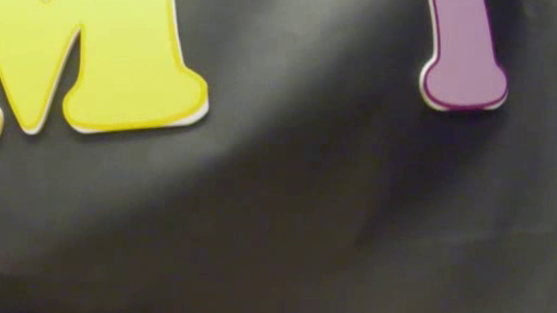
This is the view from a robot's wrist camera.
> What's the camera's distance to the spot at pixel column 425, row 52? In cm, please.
31.5 cm.
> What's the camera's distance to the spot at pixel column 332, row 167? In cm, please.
31.6 cm.
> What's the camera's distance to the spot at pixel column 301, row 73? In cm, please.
30.6 cm.
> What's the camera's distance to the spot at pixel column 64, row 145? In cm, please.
29.0 cm.
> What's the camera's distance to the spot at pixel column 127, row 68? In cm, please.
29.8 cm.
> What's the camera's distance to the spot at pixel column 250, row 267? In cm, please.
31.2 cm.
